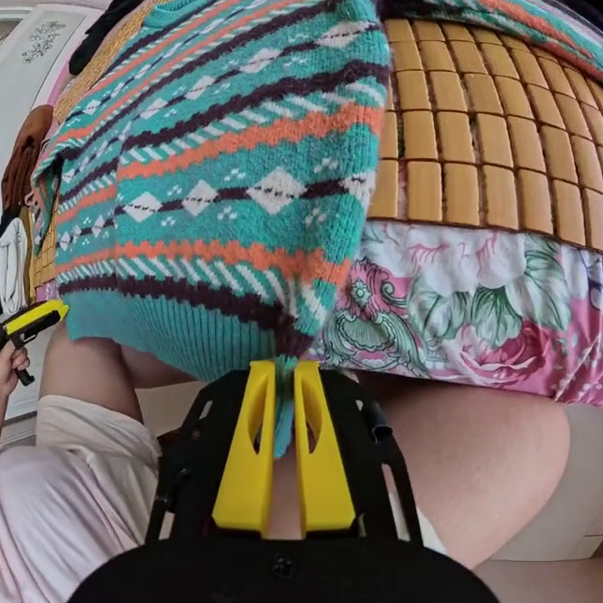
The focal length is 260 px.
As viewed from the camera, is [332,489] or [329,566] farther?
[332,489]

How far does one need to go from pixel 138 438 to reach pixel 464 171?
1.497ft

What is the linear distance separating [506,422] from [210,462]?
17.9 cm

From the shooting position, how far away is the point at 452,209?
13.7cm

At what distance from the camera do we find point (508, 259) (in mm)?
125

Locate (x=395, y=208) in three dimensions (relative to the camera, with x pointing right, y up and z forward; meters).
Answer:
(0.056, 0.057, 0.151)

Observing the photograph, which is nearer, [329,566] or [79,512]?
[329,566]

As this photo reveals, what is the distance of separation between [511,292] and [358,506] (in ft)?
0.467

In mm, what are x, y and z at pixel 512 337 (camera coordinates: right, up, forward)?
(126, -14, 127)

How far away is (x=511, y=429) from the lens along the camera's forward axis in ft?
0.408

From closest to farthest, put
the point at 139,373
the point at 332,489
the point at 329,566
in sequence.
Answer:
the point at 329,566, the point at 332,489, the point at 139,373

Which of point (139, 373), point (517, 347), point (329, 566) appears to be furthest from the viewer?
point (139, 373)

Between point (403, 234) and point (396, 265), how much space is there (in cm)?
2.0

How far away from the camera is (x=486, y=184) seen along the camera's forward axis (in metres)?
0.128

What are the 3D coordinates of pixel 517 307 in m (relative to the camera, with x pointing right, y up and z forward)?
(0.125, 0.004, 0.124)

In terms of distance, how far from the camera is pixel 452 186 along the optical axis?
5.36 inches

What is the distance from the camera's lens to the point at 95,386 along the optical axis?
34.0 cm

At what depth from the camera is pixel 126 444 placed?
0.270 metres

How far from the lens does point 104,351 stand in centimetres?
41.1

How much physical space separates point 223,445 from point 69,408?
430 millimetres

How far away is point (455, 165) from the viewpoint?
13.5cm

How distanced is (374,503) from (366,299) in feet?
0.406

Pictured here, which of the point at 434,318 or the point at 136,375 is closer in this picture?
the point at 434,318
